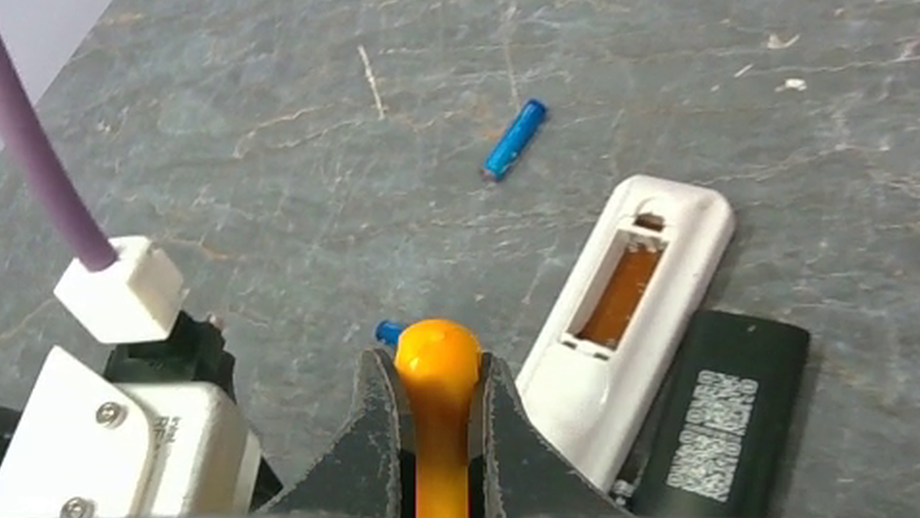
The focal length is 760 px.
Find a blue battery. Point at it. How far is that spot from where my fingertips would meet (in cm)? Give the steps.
Where the fingertips would meet: pixel (445, 374), depth ≈ 14.9 cm
Blue battery: pixel (505, 155), depth ≈ 34.8 cm
Ahead = object depth − fingertip depth = 34.8 − 14.9 = 19.9 cm
Right of the fingertips ≈ 2.5 cm
Down from the fingertips ≈ -7.7 cm
Total distance = √(ahead² + right² + down²) = √(19.9² + 2.5² + (-7.7)²) = 21.5 cm
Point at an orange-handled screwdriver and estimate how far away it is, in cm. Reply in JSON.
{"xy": [435, 349], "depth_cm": 12.7}
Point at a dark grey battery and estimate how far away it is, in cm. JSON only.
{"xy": [711, 453], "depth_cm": 23.9}
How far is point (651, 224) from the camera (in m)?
0.287
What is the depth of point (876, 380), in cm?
23.9
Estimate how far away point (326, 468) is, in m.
0.095
